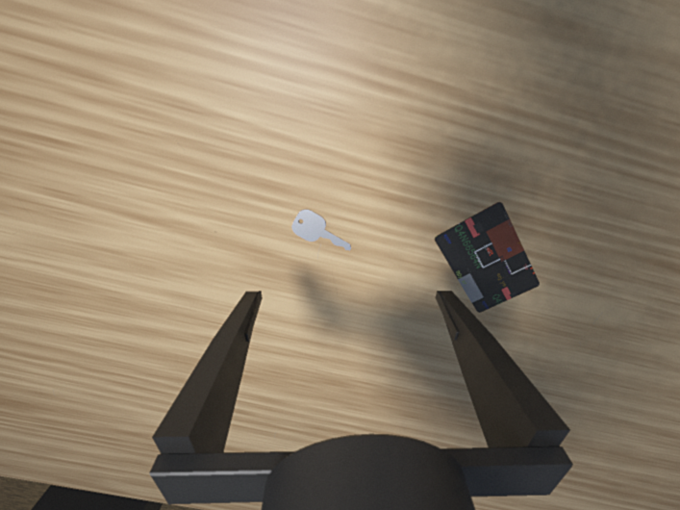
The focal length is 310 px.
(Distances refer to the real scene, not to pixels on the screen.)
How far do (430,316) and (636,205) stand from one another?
0.551ft

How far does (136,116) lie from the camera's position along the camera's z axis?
0.676 feet

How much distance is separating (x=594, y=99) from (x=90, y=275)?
398mm

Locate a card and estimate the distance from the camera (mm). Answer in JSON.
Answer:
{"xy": [488, 258], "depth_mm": 241}

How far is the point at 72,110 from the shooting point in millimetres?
206

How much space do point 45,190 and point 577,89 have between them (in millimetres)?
374

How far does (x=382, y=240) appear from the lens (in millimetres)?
239

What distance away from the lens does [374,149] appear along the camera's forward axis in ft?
0.684

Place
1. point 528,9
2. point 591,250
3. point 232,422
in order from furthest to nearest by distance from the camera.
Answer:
point 232,422, point 591,250, point 528,9

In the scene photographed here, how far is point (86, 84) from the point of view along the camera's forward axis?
0.198 metres

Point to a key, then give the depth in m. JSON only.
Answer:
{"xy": [315, 228], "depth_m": 0.234}

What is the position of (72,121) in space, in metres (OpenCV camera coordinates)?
(-0.181, -0.090, 0.209)

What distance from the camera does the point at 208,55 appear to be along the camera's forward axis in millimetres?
188

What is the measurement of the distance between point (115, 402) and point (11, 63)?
12.78 inches

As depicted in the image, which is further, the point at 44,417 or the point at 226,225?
the point at 44,417

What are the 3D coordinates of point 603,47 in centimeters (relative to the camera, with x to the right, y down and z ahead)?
(15.3, -12.0, 17.7)

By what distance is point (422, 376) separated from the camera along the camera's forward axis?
0.999 ft

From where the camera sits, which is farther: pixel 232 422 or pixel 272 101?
pixel 232 422

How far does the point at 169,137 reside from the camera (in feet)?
0.692
